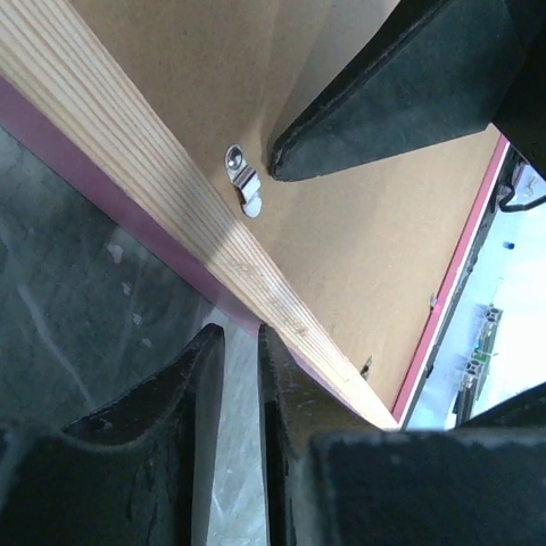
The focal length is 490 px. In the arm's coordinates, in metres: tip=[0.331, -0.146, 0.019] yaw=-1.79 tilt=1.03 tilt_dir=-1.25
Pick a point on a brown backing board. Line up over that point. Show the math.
Brown backing board: pixel (229, 61)
Spot straight below the gripper: (208, 321)
Error right in the picture ≈ -0.005 m (as if seen from straight overhead; perspective puts the point's pixel right of the landing spot)
Error up in the picture ≈ 0.076 m
Picture right, in the arm's axes = (cos(yaw), sin(yaw)) = (cos(-1.79), sin(-1.79)) = (-0.217, -0.976)
Picture up, in the arm's axes = (-sin(yaw), cos(yaw)) = (0.976, -0.217)
Move = error right * picture right + error up * picture up = -0.005 * (-0.217, -0.976) + 0.076 * (0.976, -0.217) = (0.075, -0.012) m
Goal = tip + move = (0.331, -0.146) + (0.075, -0.012) = (0.406, -0.158) m
Length of the move = sqrt(0.075^2 + (-0.012)^2) = 0.076 m
Lined up before moving (within 0.02 m)? 0.076 >= 0.02, so no
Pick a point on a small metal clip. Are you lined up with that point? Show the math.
Small metal clip: pixel (241, 173)
Spot straight below the gripper: (208, 321)
Error right in the picture ≈ 0.000 m
Error up in the picture ≈ 0.049 m
Picture right, in the arm's axes = (cos(yaw), sin(yaw)) = (cos(-1.79), sin(-1.79)) = (-0.217, -0.976)
Picture up, in the arm's axes = (-sin(yaw), cos(yaw)) = (0.976, -0.217)
Move = error right * picture right + error up * picture up = 0.000 * (-0.217, -0.976) + 0.049 * (0.976, -0.217) = (0.048, -0.011) m
Goal = tip + move = (0.331, -0.146) + (0.048, -0.011) = (0.379, -0.157) m
Length of the move = sqrt(0.048^2 + (-0.011)^2) = 0.049 m
Lined up (within 0.02 m)? 0.049 >= 0.02, so no
